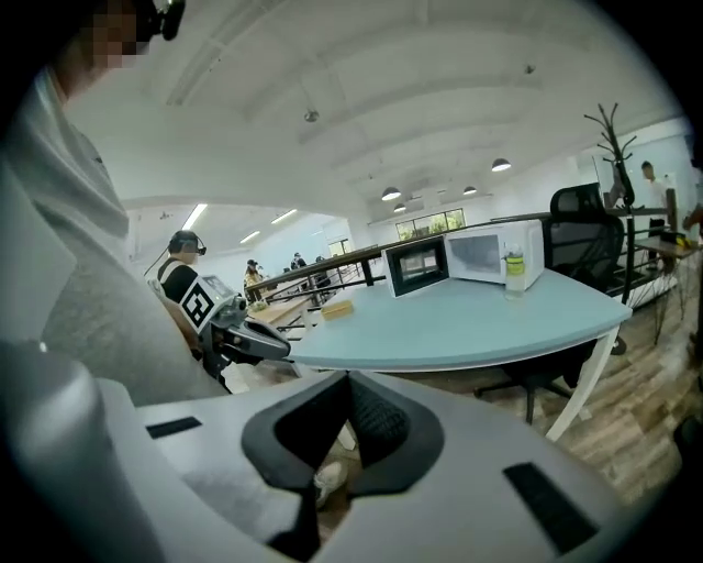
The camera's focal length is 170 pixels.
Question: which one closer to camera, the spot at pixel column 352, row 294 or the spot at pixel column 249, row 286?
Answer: That would be the spot at pixel column 352, row 294.

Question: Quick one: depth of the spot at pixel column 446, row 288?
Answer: About 0.73 metres from the camera.

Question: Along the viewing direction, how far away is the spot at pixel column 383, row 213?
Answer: It's roughly 5.60 metres from the lens.

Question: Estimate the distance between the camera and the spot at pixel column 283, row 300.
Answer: It's 1.74 metres away.

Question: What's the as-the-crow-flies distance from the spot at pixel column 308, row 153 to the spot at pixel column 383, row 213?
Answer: That's roughly 3.31 metres.

